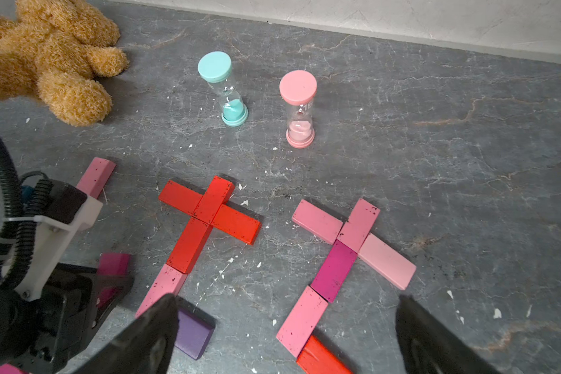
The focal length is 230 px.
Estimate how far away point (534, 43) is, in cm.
39.0
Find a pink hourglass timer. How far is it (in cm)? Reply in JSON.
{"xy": [298, 85], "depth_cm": 26.6}
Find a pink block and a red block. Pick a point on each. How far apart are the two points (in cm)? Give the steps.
Pink block: pixel (298, 326), depth ≈ 24.7 cm
Red block: pixel (187, 250), depth ≈ 28.6 cm
Difference in the image plane ≈ 15.2 cm
Depth difference = 28.6 − 24.7 = 3.9 cm
Total distance = √(difference in the image plane² + depth difference²) = √(15.2² + 3.9²) = 15.7 cm
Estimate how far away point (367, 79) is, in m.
0.39
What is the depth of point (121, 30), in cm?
50.1
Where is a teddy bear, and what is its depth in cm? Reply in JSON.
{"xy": [47, 58], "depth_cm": 38.0}
